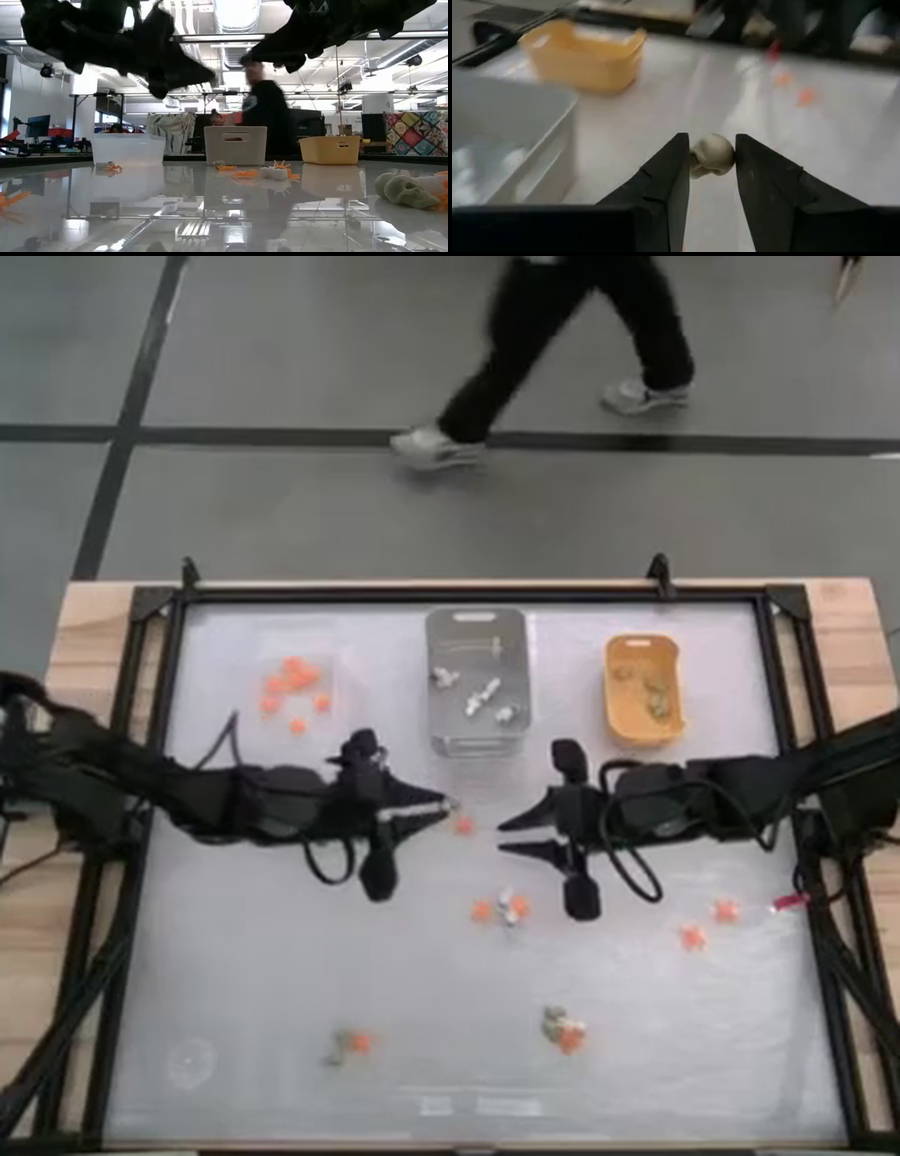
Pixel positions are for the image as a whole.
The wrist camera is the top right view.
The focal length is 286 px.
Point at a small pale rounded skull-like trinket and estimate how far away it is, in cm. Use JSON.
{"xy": [713, 153], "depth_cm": 10.3}
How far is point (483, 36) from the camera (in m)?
0.480
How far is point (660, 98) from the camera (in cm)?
39.1
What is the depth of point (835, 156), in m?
0.324
